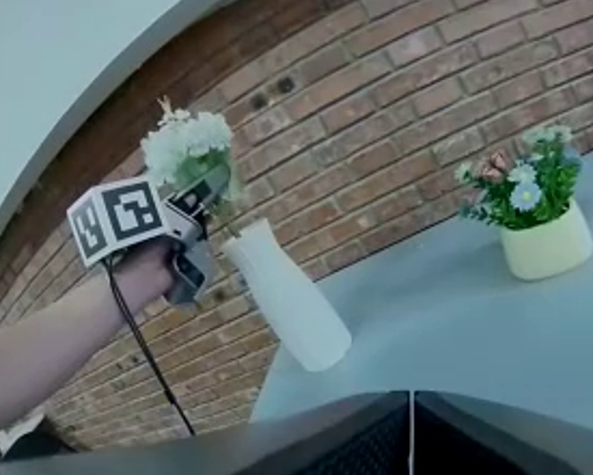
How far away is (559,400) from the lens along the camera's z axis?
0.718 ft

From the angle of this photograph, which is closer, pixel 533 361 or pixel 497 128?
pixel 533 361

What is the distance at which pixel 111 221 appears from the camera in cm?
33.5

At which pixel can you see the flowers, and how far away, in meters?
(188, 152), 0.422 meters

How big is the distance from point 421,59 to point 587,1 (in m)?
0.433

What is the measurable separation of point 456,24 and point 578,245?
0.537m

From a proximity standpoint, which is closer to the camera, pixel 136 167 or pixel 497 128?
pixel 497 128

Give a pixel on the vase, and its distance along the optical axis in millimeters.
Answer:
(287,294), 493 millimeters

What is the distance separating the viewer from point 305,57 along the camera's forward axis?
2.227 ft

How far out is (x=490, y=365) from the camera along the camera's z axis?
0.310 metres

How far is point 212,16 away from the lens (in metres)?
0.699

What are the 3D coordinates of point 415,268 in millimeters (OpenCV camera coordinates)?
(230, 64, 612)

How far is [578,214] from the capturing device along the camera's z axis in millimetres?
315

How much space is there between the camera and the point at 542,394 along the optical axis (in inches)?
9.34

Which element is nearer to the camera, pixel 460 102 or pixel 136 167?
pixel 460 102

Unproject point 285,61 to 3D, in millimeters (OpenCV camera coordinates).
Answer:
(-42, -387, 693)

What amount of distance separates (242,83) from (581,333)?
79.7cm

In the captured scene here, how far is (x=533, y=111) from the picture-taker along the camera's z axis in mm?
566

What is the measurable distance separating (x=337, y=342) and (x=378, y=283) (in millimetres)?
186
